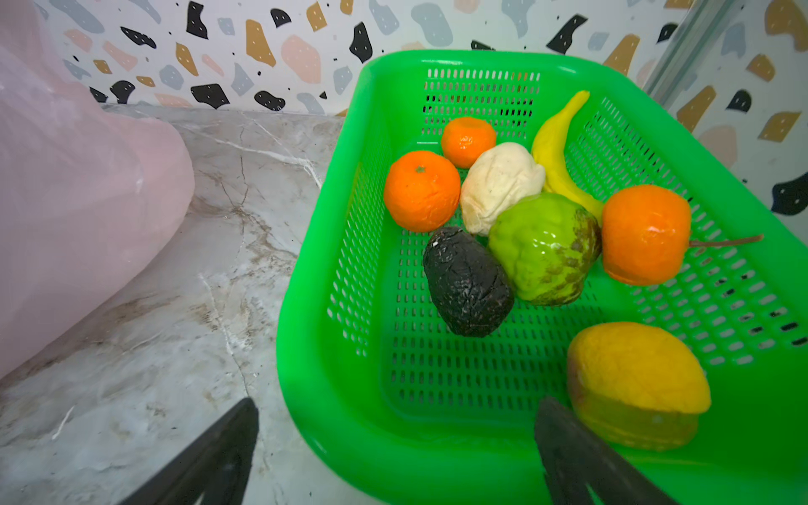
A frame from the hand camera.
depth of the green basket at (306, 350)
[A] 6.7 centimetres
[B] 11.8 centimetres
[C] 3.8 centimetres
[B]
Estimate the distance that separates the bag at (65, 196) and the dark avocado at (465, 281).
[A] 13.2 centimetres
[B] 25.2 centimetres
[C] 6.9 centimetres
[B]
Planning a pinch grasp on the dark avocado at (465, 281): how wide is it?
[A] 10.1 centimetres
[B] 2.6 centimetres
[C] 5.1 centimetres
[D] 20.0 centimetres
[C]
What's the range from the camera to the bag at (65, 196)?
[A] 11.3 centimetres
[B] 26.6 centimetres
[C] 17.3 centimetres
[C]
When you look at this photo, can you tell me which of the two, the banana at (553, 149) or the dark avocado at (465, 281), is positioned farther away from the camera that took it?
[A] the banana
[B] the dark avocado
[A]
